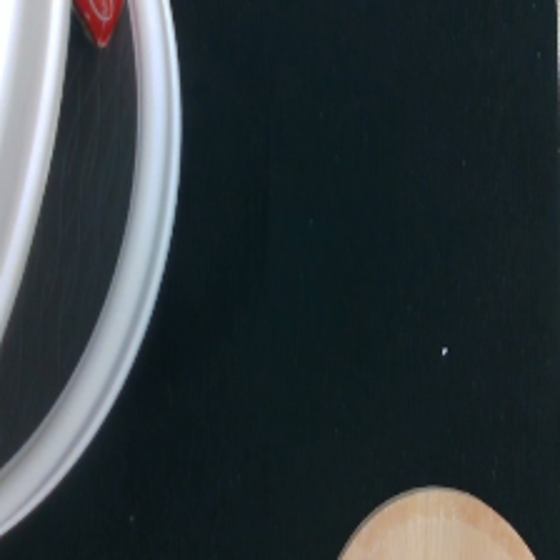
the spot at <261, 521> distance from lens: 0.32 m
estimated depth of the spot at <468, 306>: 0.32 m
distance camera to the spot at <323, 326>: 0.32 m
the spot at <46, 78> vs the spot at <191, 391> farther: the spot at <191, 391>
depth of the spot at <418, 101>: 0.32 m
depth of the spot at <533, 106>: 0.32 m
